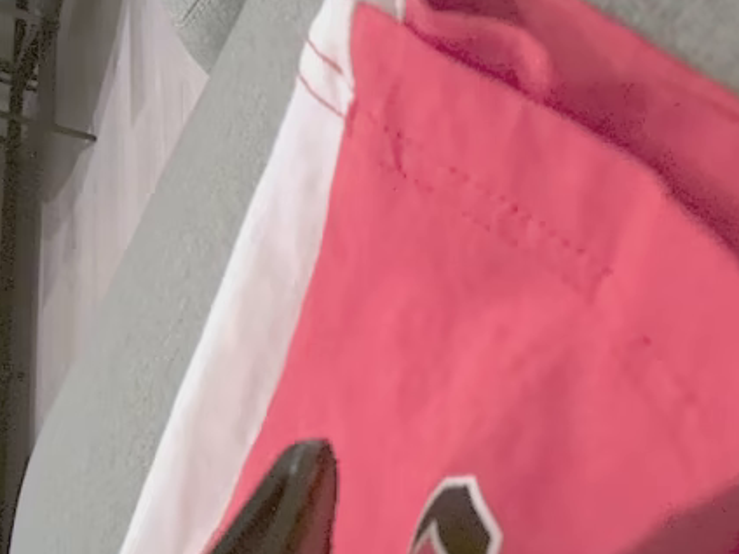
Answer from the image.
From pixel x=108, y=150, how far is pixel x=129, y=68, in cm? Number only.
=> 18.5
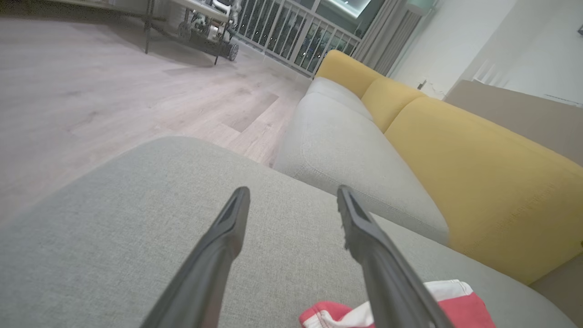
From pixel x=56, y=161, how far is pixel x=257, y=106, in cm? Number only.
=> 136.7
